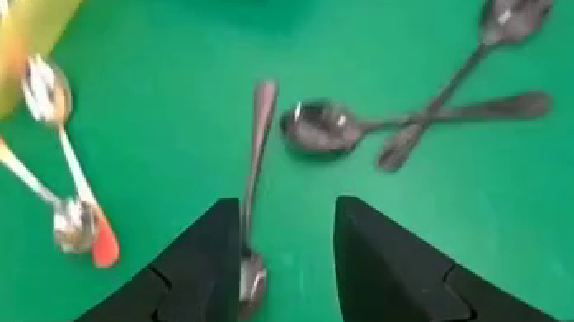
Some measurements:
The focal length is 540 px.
[request] Would the gripper have to move left or right to meet the shiny silver spoon at (320,127)?
[reply] Right
[request] I need the approach-axis distance from the fingertips to the shiny silver spoon at (320,127). (in cm) Round it.
[reply] 23 centimeters
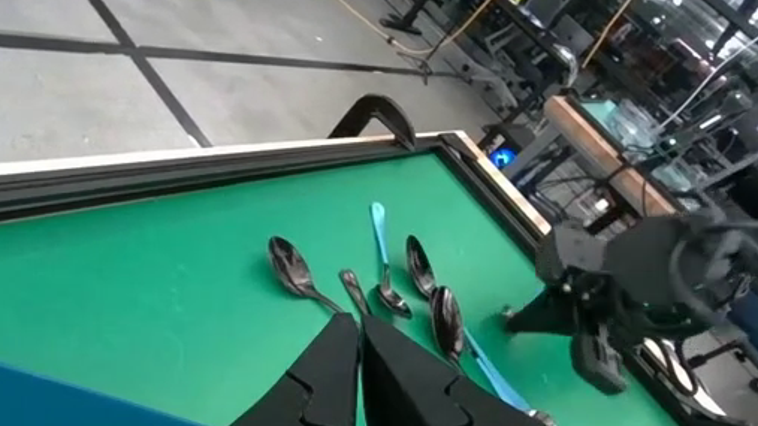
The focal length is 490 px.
[request] Would the gripper have to move left or right to meet the dark spoon at (289,266)?
[reply] Left
[request] I need the approach-axis distance from the fingertips to the dark spoon at (289,266). (in cm) Round it.
[reply] 25 centimeters
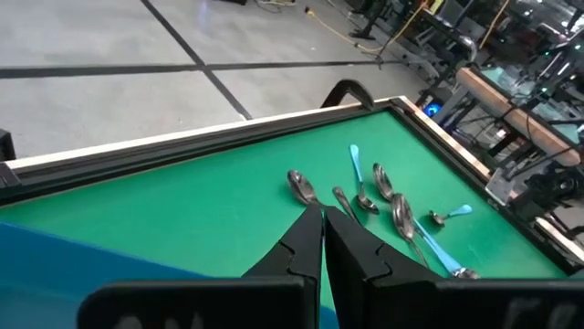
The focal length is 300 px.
[request] I need the approach-axis distance from the fingertips to the dark spoon at (303,190). (in cm) Round it.
[reply] 25 centimeters
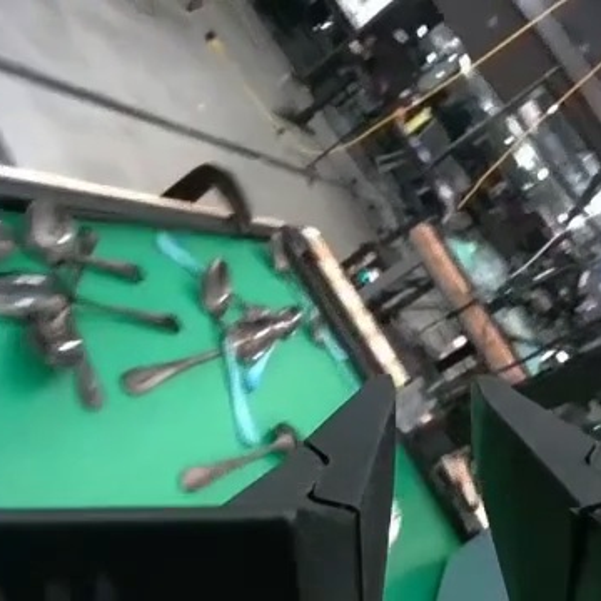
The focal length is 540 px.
[request] I need the approach-axis distance from the fingertips to the dark spoon at (201,474). (in cm) Round it.
[reply] 24 centimeters
